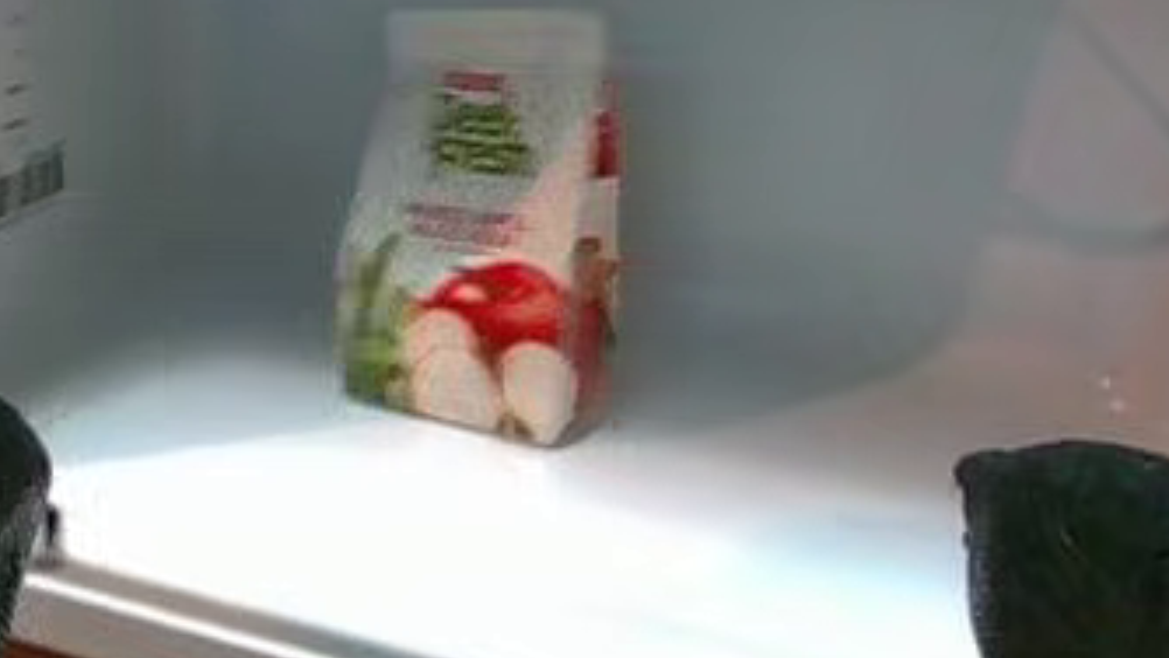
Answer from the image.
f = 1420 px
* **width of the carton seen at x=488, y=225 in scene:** 7.8 centimeters
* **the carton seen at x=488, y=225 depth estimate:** 39.5 centimeters
